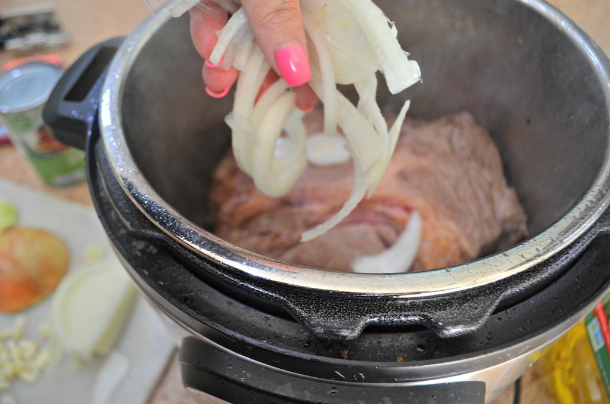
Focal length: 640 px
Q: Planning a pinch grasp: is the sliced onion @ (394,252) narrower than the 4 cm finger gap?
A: yes
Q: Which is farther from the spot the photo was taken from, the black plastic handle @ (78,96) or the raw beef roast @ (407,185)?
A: The raw beef roast is further away.
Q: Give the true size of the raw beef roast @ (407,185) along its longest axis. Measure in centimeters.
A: close to 19.0 cm
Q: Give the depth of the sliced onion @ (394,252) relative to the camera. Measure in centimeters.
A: That's 39.7 cm.
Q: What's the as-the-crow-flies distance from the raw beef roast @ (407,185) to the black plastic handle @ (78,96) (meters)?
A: The distance is about 0.209 m.
